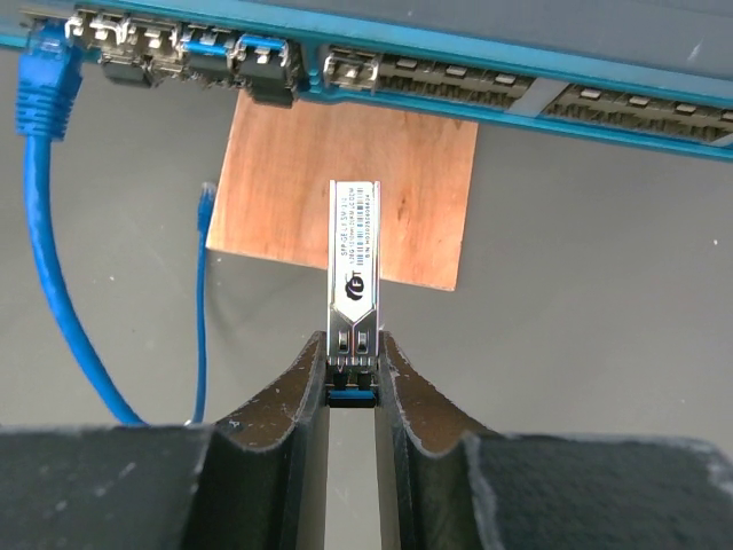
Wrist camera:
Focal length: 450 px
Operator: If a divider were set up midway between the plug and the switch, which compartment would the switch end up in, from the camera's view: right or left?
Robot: right
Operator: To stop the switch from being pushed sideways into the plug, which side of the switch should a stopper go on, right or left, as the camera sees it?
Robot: left
